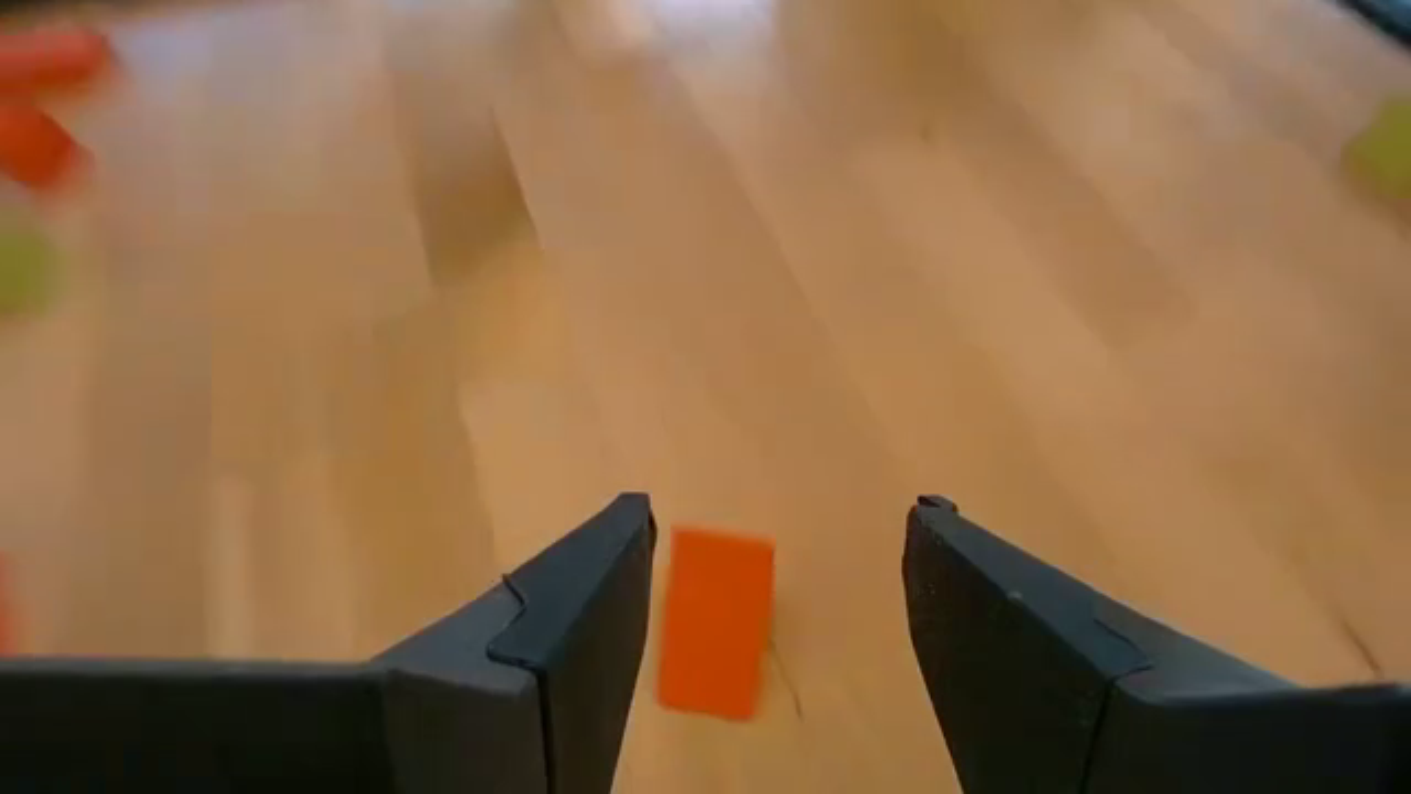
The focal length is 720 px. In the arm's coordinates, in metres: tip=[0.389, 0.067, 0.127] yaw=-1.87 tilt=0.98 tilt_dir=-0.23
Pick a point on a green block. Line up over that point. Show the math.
Green block: pixel (1379, 151)
Going straight down, the gripper lands at: (791, 717)
Offset right in the image ≈ 0.268 m
Offset up in the image ≈ 0.222 m
Image right, in the arm's axes = (cos(yaw), sin(yaw)) = (cos(-1.87), sin(-1.87)) = (-0.295, -0.956)
Image up, in the arm's axes = (-sin(yaw), cos(yaw)) = (0.956, -0.295)
Move = offset right · image right + offset up · image up = 0.268 · (-0.295, -0.956) + 0.222 · (0.956, -0.295) = (0.133, -0.322) m
New position = tip + move = (0.389, 0.067) + (0.133, -0.322) = (0.522, -0.255) m
Length of the move = √(0.133² + (-0.322)²) = 0.348 m
Lined up before the move (within 0.02 m)? 0.348 ≥ 0.02, so no
